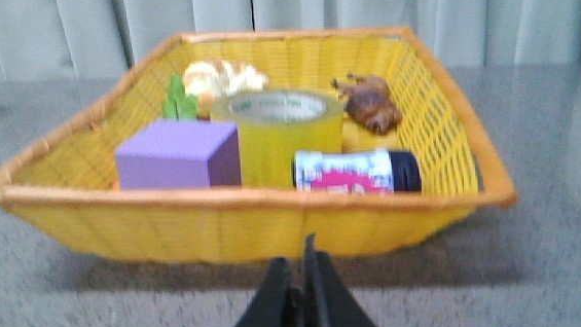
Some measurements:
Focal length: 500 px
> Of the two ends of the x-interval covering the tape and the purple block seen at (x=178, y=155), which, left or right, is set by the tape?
right
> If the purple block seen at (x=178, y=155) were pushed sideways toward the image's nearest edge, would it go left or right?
left
